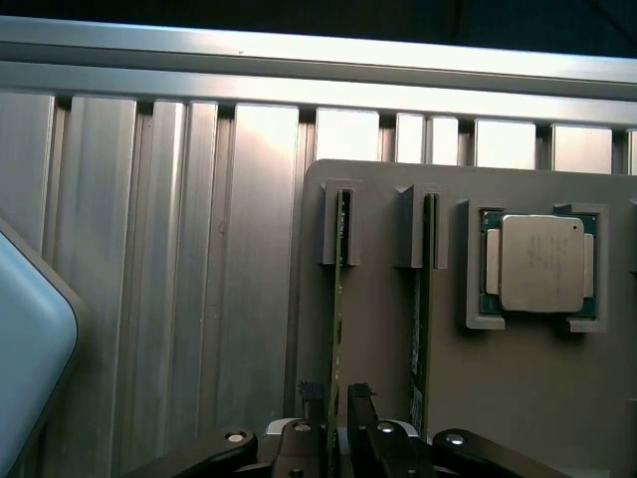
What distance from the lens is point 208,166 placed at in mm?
191

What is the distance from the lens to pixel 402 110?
0.196 meters

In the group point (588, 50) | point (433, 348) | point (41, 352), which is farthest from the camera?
point (588, 50)

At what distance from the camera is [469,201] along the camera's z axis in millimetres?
176

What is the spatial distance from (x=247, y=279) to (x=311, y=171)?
6.0 cm

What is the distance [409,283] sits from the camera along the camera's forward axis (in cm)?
18.4

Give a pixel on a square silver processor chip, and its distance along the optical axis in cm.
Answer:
(542, 264), 17.1 cm

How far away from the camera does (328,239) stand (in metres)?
0.164

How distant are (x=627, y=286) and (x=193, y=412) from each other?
0.711ft

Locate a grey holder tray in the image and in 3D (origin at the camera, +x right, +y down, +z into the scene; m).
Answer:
(389,398), at (0.033, 0.072, 0.180)

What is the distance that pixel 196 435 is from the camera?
184 mm

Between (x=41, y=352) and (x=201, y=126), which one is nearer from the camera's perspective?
(x=41, y=352)

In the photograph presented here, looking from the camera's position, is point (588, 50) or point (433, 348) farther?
point (588, 50)

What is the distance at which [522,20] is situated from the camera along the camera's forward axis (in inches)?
43.40

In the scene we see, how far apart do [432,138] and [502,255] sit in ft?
0.219

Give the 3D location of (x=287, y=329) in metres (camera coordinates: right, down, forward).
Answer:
(-0.015, 0.041, 0.187)

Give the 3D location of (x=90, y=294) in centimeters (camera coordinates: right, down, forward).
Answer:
(-10.8, 2.4, 18.5)

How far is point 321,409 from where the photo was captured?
0.120 meters

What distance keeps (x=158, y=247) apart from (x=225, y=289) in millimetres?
38
